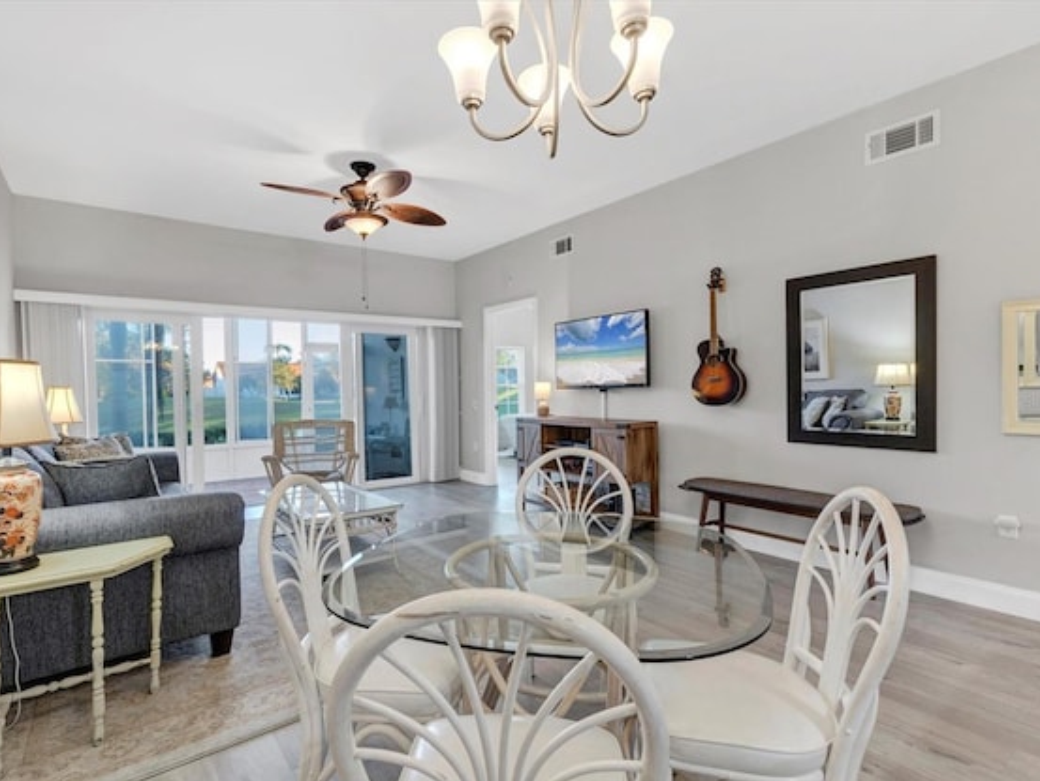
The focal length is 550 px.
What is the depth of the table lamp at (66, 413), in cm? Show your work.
Edge pixels: (55, 385), (68, 435)
Real size: about 39.0 cm
Size in pixels = sqrt((68 - 55)^2 + (435 - 385)^2) = 52 px
Depth = focal length * real size / size in pixels = 550 * 39.0 / 52 = 412.5 cm
